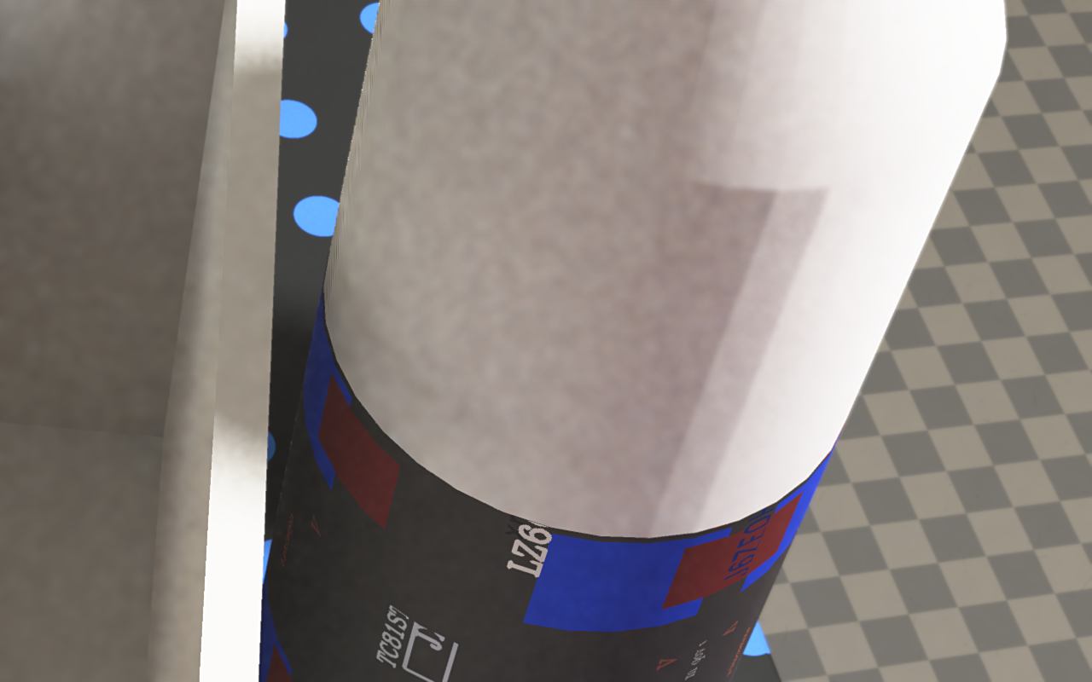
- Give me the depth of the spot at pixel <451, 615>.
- 431mm
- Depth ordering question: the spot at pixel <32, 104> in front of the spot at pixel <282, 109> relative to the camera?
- yes
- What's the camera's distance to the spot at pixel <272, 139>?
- 429mm
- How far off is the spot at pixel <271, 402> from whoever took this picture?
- 614mm
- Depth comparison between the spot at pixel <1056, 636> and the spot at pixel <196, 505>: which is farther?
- the spot at pixel <1056, 636>
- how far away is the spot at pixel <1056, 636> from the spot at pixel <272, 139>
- 1214mm
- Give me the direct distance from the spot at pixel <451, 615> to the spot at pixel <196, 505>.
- 45mm
